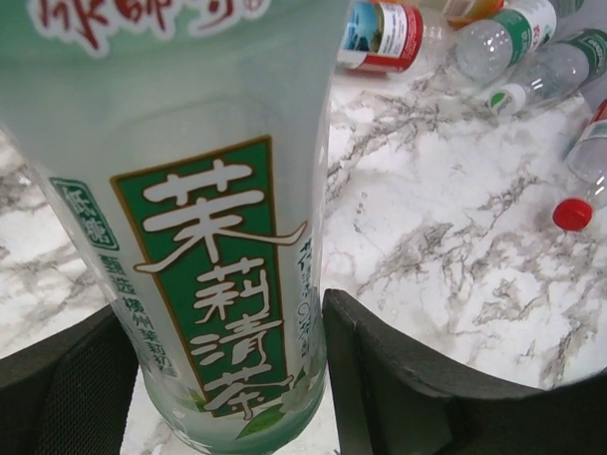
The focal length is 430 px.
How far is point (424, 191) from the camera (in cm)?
44.0
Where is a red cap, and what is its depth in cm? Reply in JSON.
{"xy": [575, 212], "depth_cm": 43.6}
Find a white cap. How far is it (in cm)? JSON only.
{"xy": [507, 102], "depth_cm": 45.2}
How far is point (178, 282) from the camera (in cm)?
7.4
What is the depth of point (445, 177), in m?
0.453
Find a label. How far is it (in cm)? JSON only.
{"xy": [384, 30], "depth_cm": 40.2}
